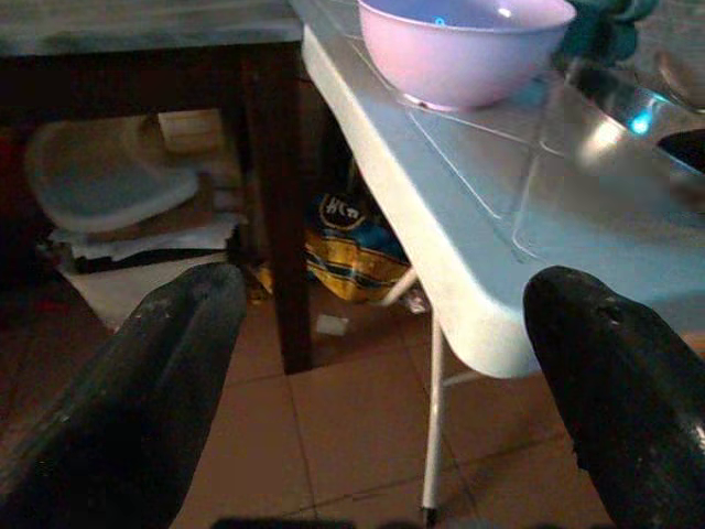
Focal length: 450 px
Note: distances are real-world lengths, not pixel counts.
The distance separating the point at <595, 173> and the point at <268, 493> is roughly 73.3cm.
When the point at <50, 260> and the point at <632, 506> are compared by camera distance, the farther is the point at <50, 260>.
Between the point at <176, 165> and the point at <668, 205>, the one that lies farther from the camera is the point at <176, 165>.
The camera is separated from the point at <268, 493> by 75.8cm.
Looking through the camera, the point at <443, 288> is about 20.9cm away.
A string stretched from the point at <50, 260> to the point at <668, 205> would measure 117.2cm.
